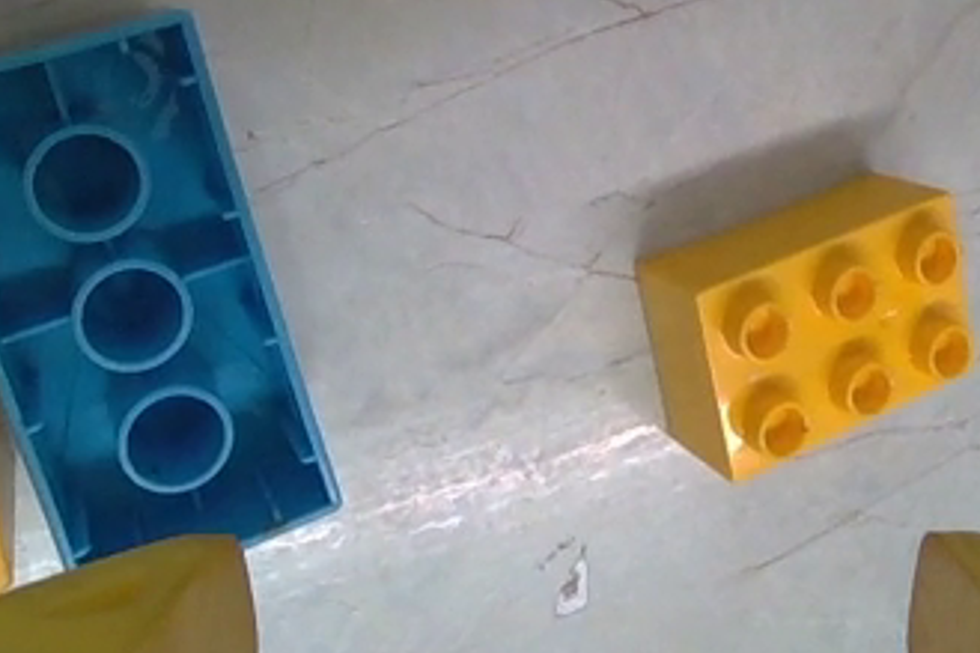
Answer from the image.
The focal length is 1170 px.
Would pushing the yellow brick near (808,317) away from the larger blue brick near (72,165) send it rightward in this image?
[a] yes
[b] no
[a]
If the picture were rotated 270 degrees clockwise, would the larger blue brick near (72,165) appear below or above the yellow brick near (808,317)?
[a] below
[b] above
[a]
